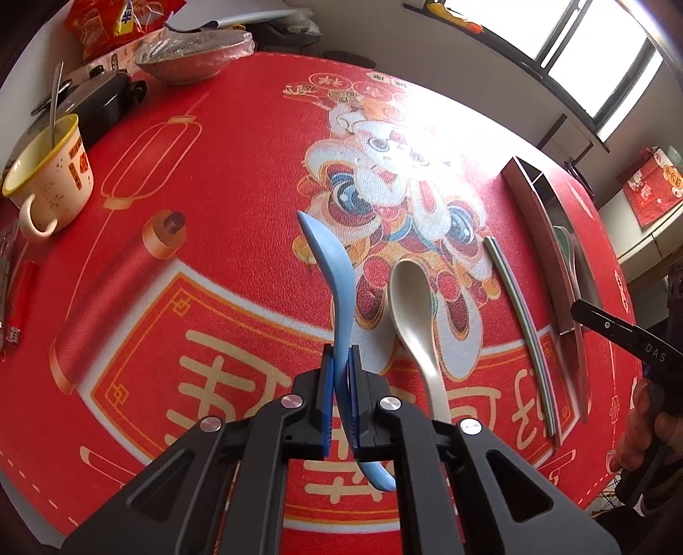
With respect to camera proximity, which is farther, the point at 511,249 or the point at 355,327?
the point at 511,249

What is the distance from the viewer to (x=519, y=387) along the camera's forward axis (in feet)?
0.603

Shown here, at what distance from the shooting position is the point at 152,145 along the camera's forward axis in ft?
0.676

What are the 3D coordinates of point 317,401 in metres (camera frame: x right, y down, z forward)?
(-0.007, 0.038, 0.080)

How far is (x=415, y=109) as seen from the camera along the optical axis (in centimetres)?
35.6

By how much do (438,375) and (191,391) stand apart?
0.517 feet

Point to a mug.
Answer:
[46,179]

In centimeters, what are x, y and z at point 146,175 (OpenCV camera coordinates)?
(-18.8, -10.5, 18.8)

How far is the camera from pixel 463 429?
0.206 feet

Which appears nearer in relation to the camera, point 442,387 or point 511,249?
point 442,387

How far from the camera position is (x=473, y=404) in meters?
0.169

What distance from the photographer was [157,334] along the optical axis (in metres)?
0.141

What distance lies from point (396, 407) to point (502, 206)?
32.4cm

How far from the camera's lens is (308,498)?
120 mm

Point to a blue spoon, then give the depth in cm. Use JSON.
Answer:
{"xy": [331, 273], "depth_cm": 11.0}

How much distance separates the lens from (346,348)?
0.111 meters

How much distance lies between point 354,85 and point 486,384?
460 millimetres

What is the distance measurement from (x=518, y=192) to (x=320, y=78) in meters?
0.360

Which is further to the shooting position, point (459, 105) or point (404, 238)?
point (459, 105)
